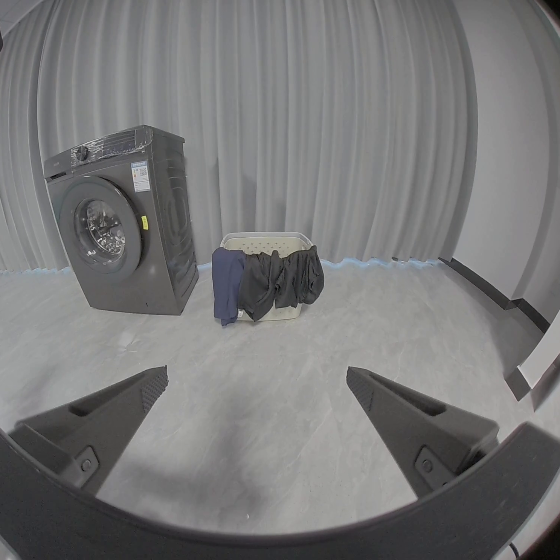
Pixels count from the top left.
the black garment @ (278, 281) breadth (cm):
22
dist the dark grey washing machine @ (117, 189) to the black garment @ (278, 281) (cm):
69
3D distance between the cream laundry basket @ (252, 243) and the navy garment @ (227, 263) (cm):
29
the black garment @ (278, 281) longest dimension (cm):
32
